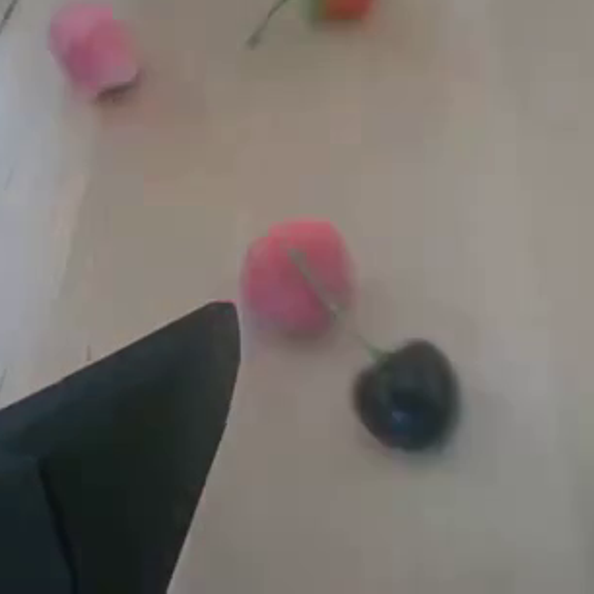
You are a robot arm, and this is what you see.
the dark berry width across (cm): 2.5
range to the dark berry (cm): 14.6
